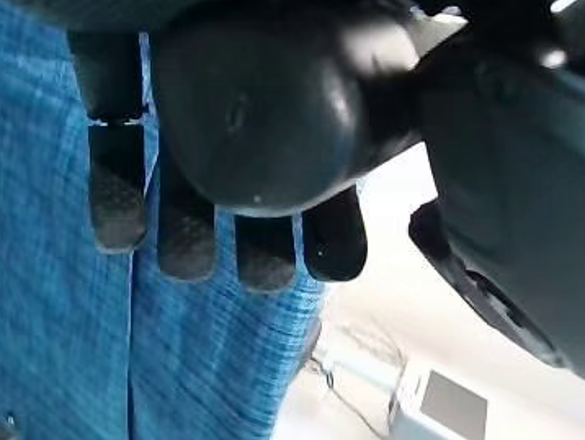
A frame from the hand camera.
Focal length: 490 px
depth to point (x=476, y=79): 3 inches
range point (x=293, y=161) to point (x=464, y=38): 1 inch
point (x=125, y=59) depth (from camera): 4 inches
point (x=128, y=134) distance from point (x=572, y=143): 4 inches
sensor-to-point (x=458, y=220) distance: 4 inches
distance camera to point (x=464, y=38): 3 inches
